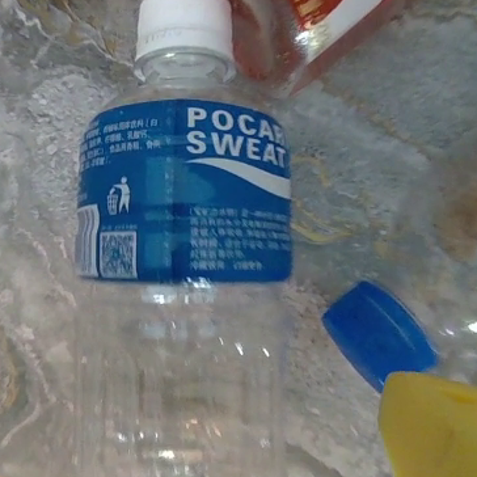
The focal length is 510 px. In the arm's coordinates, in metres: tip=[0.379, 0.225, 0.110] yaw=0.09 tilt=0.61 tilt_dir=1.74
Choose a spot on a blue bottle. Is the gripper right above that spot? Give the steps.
Blue bottle: at (184, 287)
Where the gripper would land: (184, 348)
Offset right in the image ~ 0.002 m
Offset up in the image ~ 0.021 m
Image right, in the arm's axes = (cos(yaw), sin(yaw)) = (cos(0.09), sin(0.09)) = (0.996, 0.090)
Image up, in the arm's axes = (-sin(yaw), cos(yaw)) = (-0.090, 0.996)
Move = offset right * image right + offset up * image up = 0.002 * (0.996, 0.090) + 0.021 * (-0.090, 0.996) = (0.000, 0.021) m
New position = tip + move = (0.379, 0.225) + (0.000, 0.021) = (0.379, 0.246) m
Distance to move = sqrt(0.000**2 + 0.021**2) = 0.021 m
Lined up (within 0.02 m)? 0.021 >= 0.02, so no
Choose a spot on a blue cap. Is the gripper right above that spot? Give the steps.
Blue cap: at (378, 330)
Where the gripper would land: (184, 348)
Offset right in the image ~ 0.056 m
Offset up in the image ~ 0.008 m
Image right, in the arm's axes = (cos(yaw), sin(yaw)) = (cos(0.09), sin(0.09)) = (0.996, 0.090)
Image up, in the arm's axes = (-sin(yaw), cos(yaw)) = (-0.090, 0.996)
Move = offset right * image right + offset up * image up = 0.056 * (0.996, 0.090) + 0.008 * (-0.090, 0.996) = (0.055, 0.013) m
New position = tip + move = (0.379, 0.225) + (0.055, 0.013) = (0.434, 0.238) m
Distance to move = sqrt(0.055**2 + 0.013**2) = 0.057 m
Lined up (within 0.02 m)? 0.057 >= 0.02, so no
